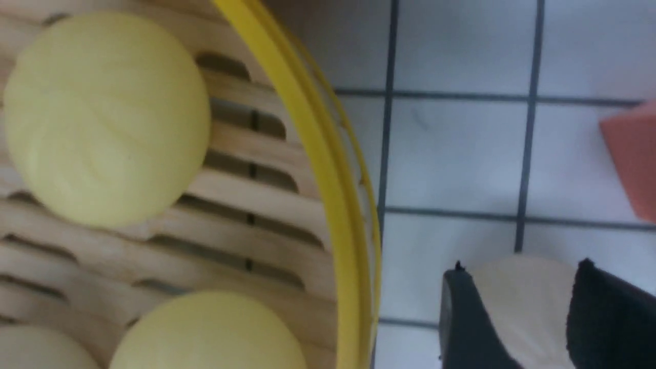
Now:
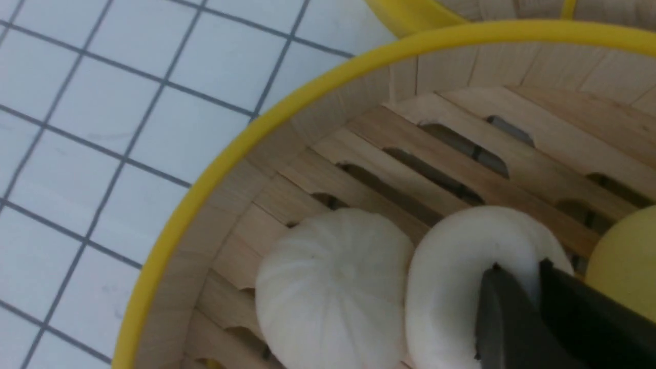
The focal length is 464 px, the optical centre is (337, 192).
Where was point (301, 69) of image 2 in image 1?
out of view
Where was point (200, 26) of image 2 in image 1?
out of view
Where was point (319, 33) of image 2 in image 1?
out of view
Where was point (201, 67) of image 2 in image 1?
out of view
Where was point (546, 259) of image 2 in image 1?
on the gripper
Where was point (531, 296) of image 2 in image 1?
on the gripper
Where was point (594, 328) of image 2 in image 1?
on the gripper
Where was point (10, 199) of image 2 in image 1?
out of view
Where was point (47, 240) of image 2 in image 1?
out of view
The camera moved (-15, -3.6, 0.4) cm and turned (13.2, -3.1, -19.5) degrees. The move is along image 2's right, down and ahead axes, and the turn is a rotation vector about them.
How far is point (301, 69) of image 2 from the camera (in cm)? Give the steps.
In image 1: out of view, so can't triangulate
Depth by eye ≈ 24.1 cm
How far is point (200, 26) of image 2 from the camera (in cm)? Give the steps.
In image 1: out of view, so can't triangulate
Depth by eye ≈ 26.5 cm
